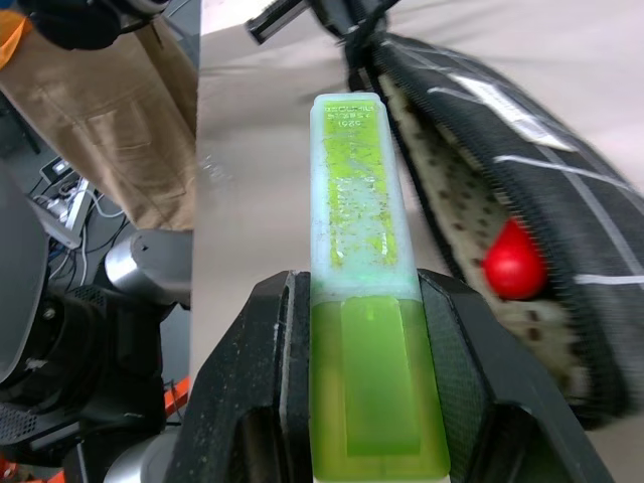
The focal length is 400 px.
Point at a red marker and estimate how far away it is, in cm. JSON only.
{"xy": [513, 266], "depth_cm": 11.5}
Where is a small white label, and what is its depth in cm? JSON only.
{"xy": [517, 118], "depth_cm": 13.5}
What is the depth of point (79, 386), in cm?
31.2
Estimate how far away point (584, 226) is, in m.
0.105
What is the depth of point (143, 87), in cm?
66.5
